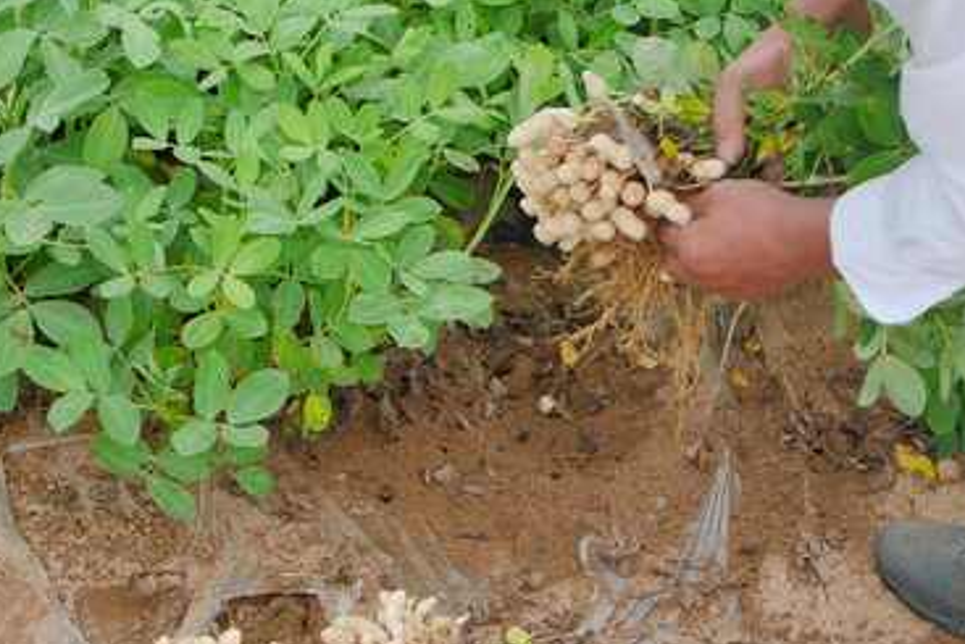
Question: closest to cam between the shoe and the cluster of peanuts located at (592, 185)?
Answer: cluster of peanuts

